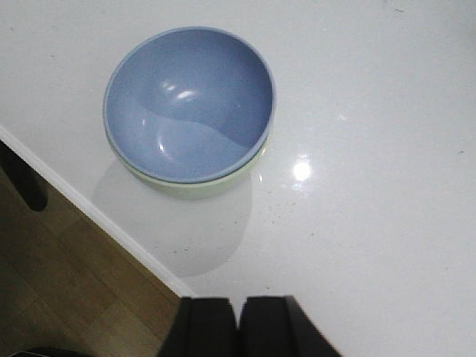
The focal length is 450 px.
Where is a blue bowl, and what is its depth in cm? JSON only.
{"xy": [190, 96], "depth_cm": 40.9}
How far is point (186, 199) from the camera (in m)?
0.392
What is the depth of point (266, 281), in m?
0.360
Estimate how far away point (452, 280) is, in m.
0.363
